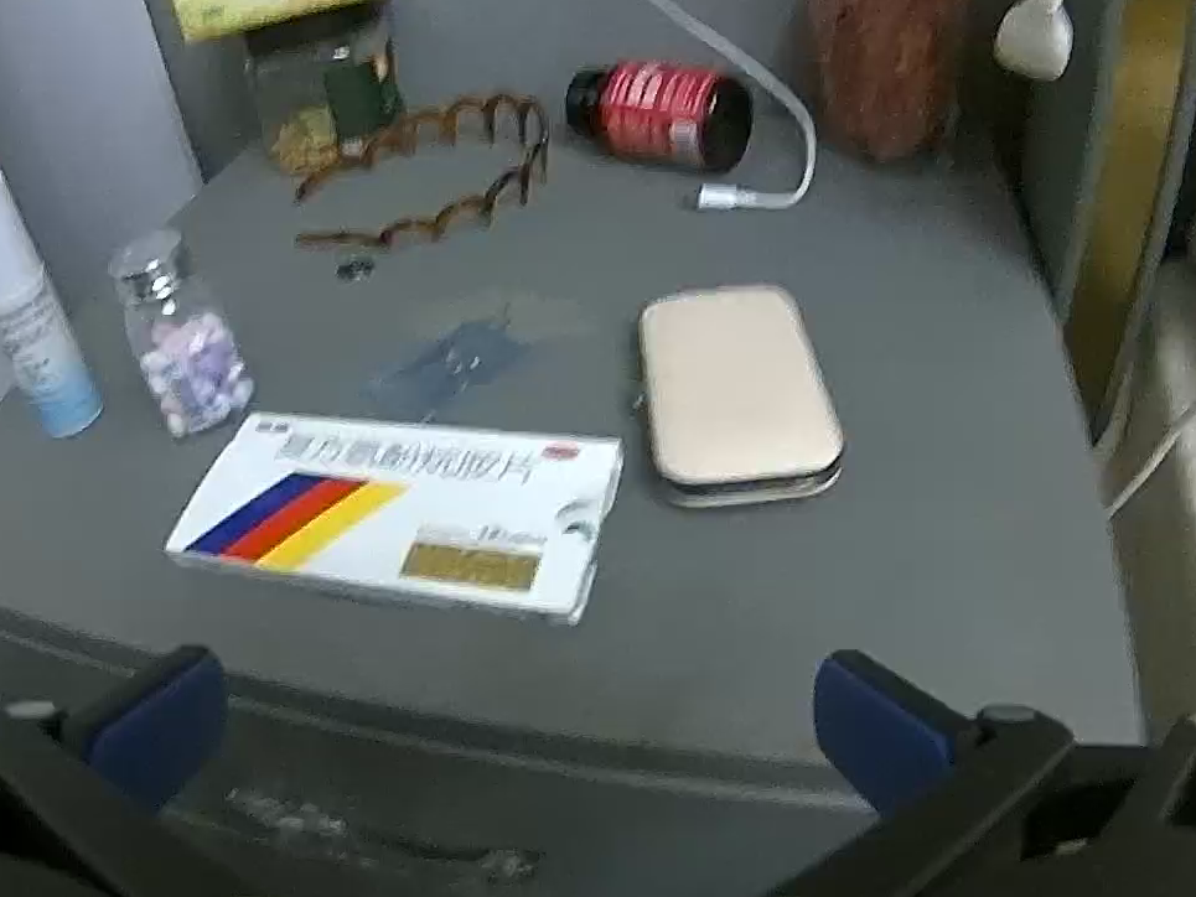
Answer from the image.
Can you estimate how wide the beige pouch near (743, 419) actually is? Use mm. 60 mm
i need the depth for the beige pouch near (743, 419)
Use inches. 11.3 in
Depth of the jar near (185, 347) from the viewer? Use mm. 329 mm
